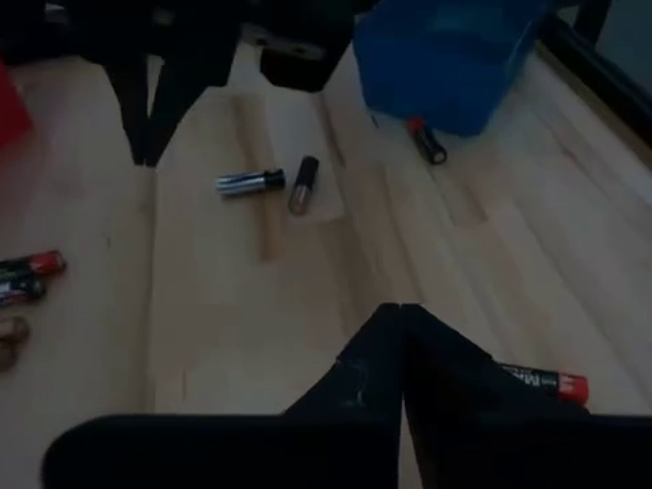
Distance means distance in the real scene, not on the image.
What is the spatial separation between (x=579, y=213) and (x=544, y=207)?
24 millimetres

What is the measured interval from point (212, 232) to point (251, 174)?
0.053m

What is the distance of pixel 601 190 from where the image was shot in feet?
1.007

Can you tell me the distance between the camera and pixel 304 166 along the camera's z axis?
1.091 feet

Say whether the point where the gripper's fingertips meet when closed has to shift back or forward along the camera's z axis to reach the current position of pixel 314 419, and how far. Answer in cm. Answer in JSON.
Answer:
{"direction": "back", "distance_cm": 7.3}

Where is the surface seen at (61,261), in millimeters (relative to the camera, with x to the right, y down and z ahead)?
(-175, 11, 302)

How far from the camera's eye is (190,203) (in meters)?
0.334

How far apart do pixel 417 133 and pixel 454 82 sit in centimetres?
4.8

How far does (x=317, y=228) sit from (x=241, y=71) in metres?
0.228

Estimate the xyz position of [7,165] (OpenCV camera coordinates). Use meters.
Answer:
(-0.264, -0.066, 0.380)

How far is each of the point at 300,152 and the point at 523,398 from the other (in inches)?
12.56

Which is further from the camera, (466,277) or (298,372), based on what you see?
(466,277)

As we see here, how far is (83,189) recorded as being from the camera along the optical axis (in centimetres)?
35.3

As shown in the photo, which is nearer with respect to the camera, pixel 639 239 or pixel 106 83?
pixel 639 239

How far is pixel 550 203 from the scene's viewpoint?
30.4 centimetres

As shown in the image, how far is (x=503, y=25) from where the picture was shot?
17.02 inches

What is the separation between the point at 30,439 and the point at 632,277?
0.352 meters

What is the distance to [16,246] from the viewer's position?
320 mm

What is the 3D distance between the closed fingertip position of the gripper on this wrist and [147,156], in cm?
15.8

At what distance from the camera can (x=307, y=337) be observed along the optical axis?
0.839 feet

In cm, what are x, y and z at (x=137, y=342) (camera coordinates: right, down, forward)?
(-11.0, 5.8, 26.4)

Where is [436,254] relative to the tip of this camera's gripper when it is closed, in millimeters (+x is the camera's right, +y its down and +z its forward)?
(55, -12, 177)

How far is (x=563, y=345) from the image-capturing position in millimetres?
238

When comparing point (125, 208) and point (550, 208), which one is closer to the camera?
point (550, 208)

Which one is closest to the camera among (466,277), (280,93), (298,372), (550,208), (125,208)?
(298,372)

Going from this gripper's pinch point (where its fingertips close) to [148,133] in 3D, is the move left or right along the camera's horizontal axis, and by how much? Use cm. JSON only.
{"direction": "left", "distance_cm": 10.0}

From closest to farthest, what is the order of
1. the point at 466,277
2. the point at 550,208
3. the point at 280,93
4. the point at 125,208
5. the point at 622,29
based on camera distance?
the point at 466,277 → the point at 550,208 → the point at 125,208 → the point at 280,93 → the point at 622,29
